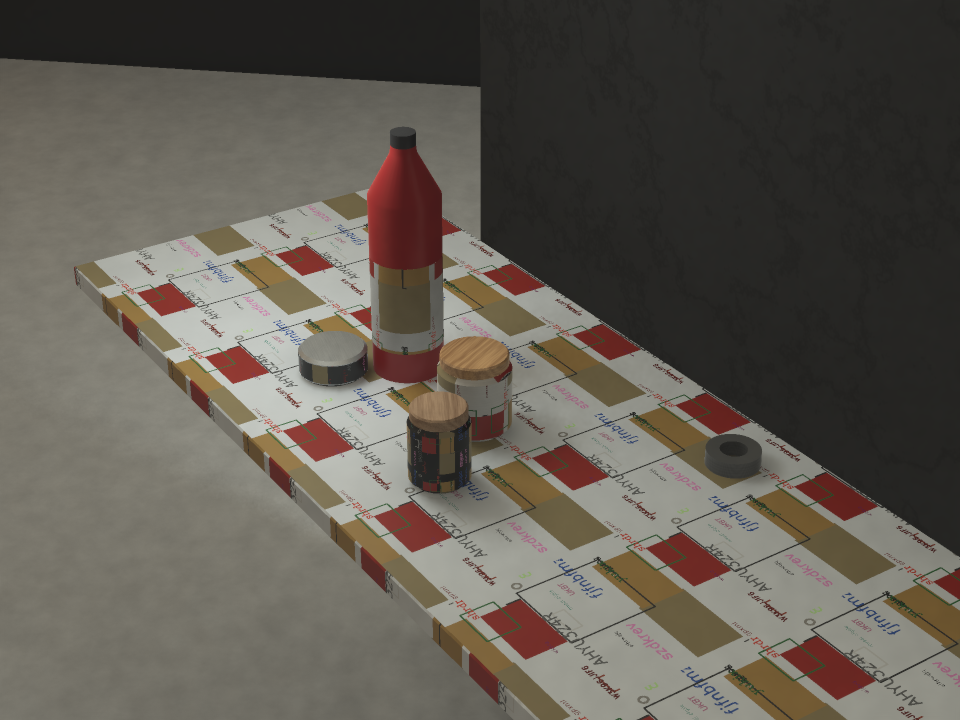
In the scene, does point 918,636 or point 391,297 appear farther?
point 391,297

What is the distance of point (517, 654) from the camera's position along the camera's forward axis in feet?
5.53

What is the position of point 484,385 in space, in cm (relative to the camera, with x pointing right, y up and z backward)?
(0.5, -2.9, -197.2)

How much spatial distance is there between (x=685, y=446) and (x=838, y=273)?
30.2 cm

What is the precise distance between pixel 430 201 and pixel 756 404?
1.869ft

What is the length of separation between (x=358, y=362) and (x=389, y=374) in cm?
4.1

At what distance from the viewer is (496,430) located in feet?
6.59

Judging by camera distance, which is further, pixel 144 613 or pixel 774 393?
pixel 144 613

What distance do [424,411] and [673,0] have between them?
2.259ft

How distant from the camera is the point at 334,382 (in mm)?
2117

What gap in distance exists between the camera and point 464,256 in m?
2.43

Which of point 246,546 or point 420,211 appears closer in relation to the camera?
point 420,211

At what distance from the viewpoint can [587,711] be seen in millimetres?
1613

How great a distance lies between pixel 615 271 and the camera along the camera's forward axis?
8.242 ft

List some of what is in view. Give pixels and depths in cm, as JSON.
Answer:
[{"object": "jar", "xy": [439, 442], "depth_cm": 188.3}]

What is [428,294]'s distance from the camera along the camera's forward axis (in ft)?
6.83

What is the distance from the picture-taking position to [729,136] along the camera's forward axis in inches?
87.06

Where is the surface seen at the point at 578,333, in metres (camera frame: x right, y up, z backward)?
(0.126, 0.034, -2.239)
